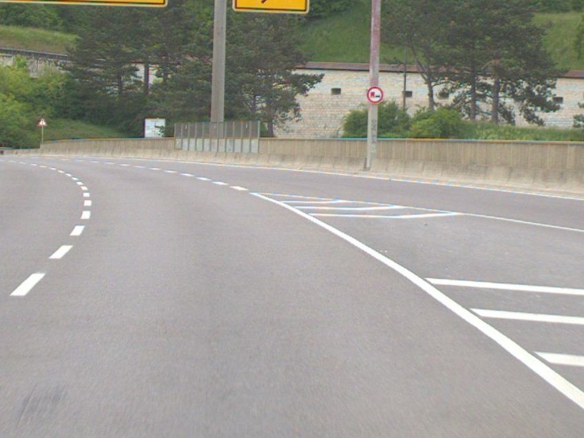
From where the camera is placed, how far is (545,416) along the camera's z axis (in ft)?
41.3

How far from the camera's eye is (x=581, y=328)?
714 inches

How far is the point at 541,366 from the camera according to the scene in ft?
49.6

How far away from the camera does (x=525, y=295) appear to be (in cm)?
2149

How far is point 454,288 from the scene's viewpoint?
22066mm

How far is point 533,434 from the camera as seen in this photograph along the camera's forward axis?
11918 millimetres

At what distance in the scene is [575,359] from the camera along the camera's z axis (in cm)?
1569

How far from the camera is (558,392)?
13.8 m
